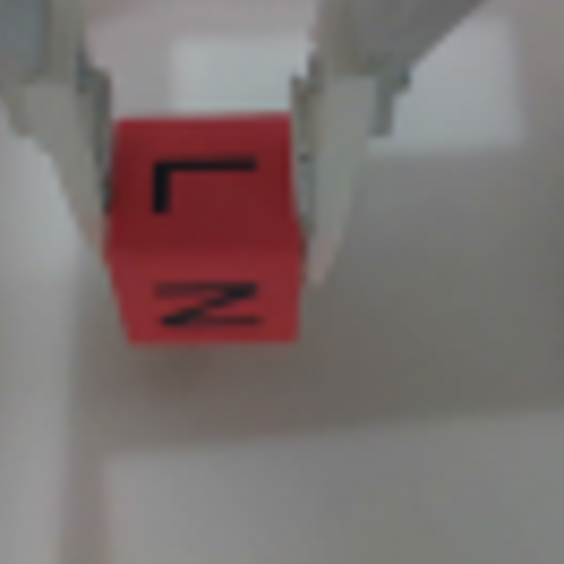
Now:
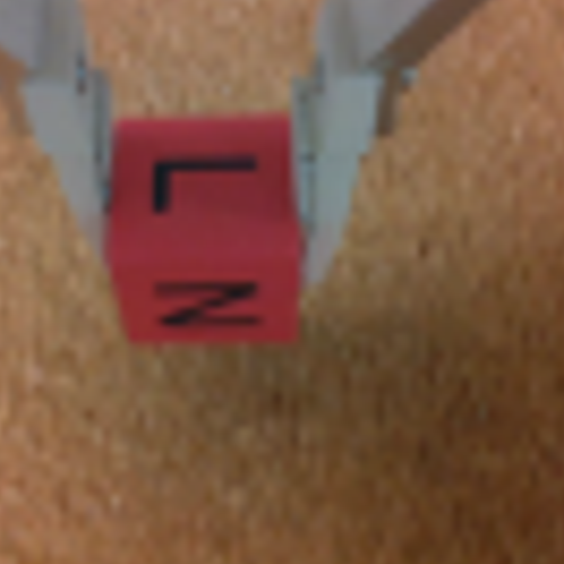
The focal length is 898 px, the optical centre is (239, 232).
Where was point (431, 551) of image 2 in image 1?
out of view
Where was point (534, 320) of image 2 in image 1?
out of view
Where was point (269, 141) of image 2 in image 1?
moved
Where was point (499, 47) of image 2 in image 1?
out of view
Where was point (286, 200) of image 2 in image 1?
moved
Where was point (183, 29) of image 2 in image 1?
out of view
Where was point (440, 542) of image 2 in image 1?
out of view
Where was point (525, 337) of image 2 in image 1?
out of view
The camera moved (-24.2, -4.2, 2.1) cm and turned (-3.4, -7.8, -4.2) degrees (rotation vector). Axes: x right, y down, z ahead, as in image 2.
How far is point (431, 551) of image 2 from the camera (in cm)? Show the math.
In image 1: out of view, so can't triangulate
Depth by eye ≈ 21.0 cm
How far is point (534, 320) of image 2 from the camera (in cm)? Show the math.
In image 1: out of view, so can't triangulate
Depth by eye ≈ 24.1 cm
